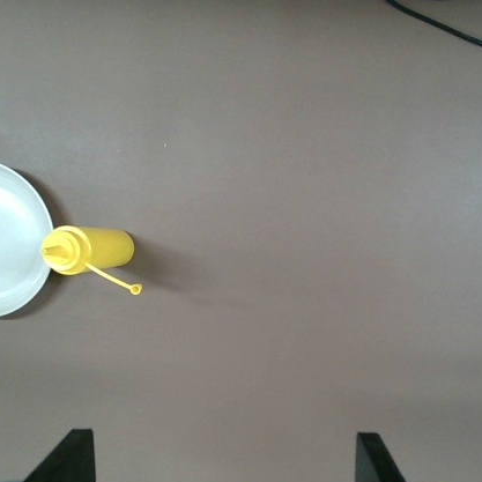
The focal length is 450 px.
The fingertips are 405mm off the table.
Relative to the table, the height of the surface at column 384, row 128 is 0mm.
